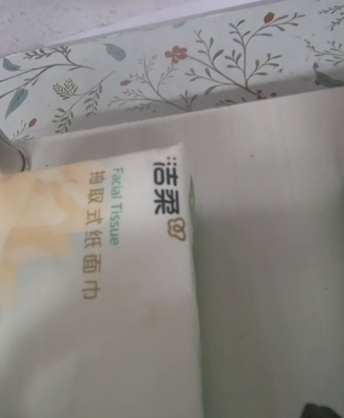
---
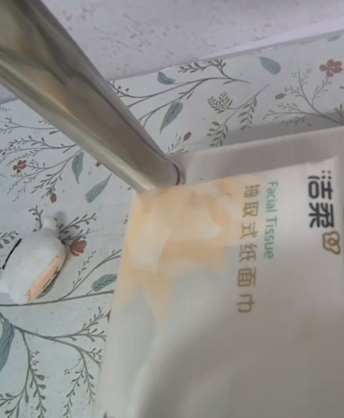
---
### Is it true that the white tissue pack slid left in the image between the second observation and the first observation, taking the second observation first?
yes

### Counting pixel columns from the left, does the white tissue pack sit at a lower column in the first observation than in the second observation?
yes

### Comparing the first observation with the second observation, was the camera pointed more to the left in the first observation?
no

